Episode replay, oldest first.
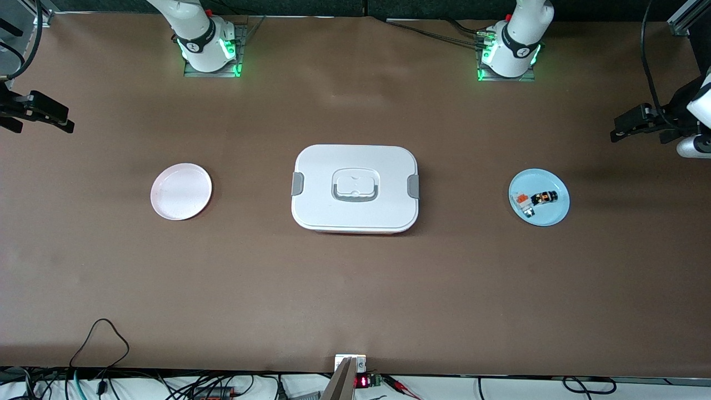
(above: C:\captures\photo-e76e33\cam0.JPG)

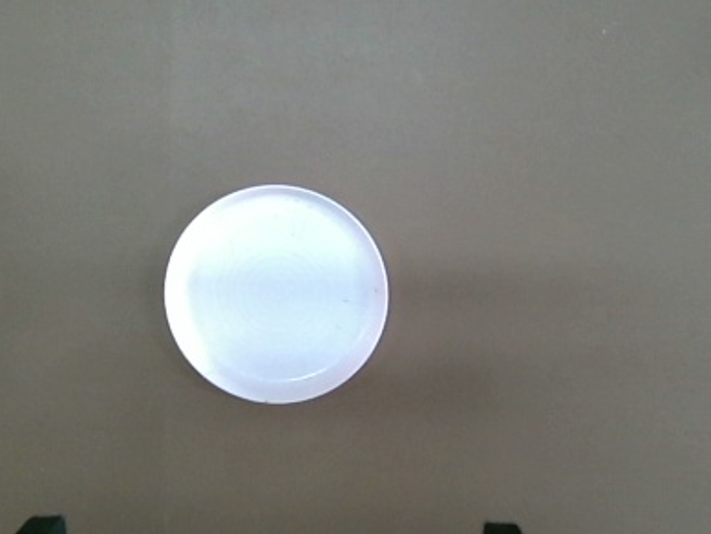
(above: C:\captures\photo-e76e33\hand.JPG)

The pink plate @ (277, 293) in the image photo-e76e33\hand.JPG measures 18.7 cm across.
